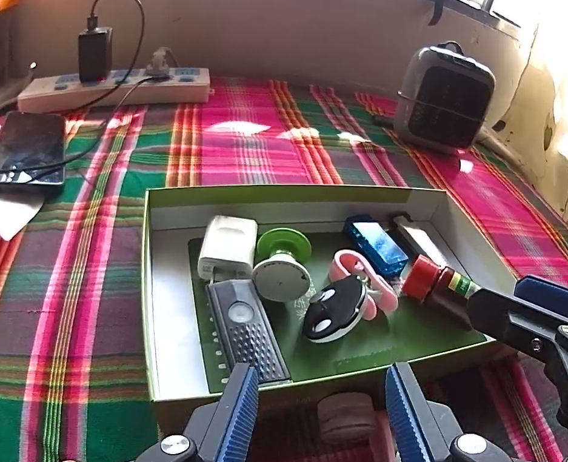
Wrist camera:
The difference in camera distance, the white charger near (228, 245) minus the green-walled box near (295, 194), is -0.042 m.
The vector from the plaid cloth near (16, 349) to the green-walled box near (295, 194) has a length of 0.212 m.
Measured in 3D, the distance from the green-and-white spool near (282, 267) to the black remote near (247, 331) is 0.044 m.
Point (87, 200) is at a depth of 0.271 m.
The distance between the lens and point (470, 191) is 0.401 m.
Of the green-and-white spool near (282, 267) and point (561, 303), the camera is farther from the green-and-white spool near (282, 267).
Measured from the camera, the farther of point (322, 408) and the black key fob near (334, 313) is the black key fob near (334, 313).
